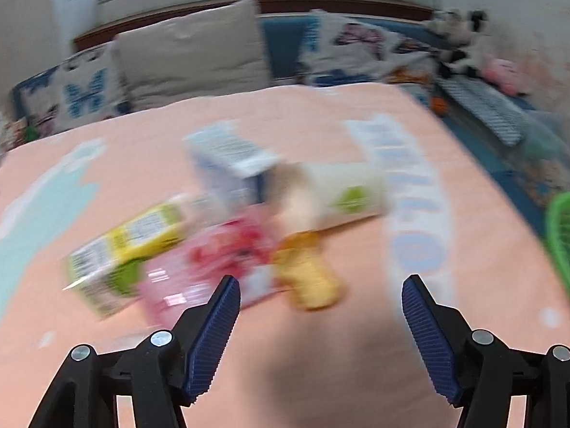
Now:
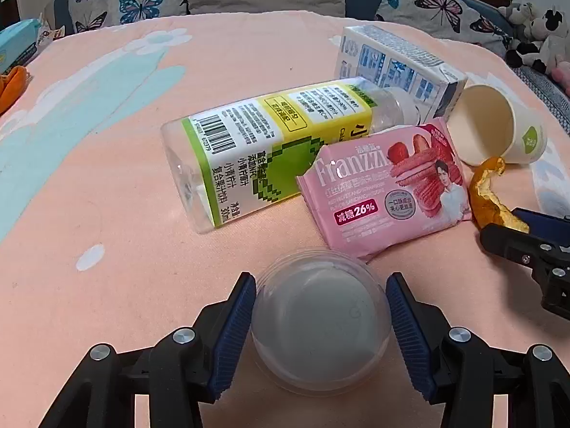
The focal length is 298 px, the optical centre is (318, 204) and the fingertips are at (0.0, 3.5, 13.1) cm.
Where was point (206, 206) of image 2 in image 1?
[92, 306]
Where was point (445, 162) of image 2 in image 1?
[250, 249]
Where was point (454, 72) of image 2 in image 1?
[264, 161]
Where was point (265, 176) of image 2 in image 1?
[119, 285]
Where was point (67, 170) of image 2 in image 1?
[26, 280]
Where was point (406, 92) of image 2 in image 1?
[227, 189]
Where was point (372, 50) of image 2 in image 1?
[201, 156]
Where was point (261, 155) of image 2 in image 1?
[109, 275]
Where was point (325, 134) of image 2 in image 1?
[147, 252]
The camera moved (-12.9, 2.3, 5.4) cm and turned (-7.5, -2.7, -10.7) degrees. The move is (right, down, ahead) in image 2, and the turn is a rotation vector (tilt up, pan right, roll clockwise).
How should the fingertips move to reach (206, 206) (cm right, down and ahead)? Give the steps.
Same point in image 1: (92, 306)
Lens distortion: too large to triangulate
Estimated depth ≈ 14.0 cm
Right of the camera ≈ -5.6 cm
Down from the camera ≈ 0.1 cm
Offset = (right, down, depth) - fingertips = (-5.6, 0.1, 14.0) - (0.0, 3.5, 13.1) = (-5.6, -3.4, 0.9) cm
Between the fingers? no
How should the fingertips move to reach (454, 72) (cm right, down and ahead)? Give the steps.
Same point in image 1: (264, 161)
Lens distortion: too large to triangulate
Estimated depth ≈ 20.0 cm
Right of the camera ≈ 10.7 cm
Down from the camera ≈ -10.3 cm
Offset = (right, down, depth) - fingertips = (10.7, -10.3, 20.0) - (0.0, 3.5, 13.1) = (10.7, -13.8, 6.9) cm
Between the fingers? no
